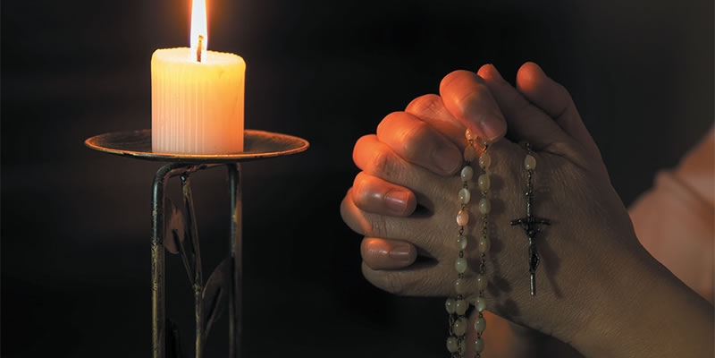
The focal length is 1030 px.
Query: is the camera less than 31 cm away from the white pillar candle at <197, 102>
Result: no
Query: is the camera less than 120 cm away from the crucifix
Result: yes
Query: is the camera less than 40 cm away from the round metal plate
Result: no
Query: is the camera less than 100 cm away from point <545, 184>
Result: yes
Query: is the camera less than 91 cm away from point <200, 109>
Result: yes
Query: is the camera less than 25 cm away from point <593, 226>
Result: no
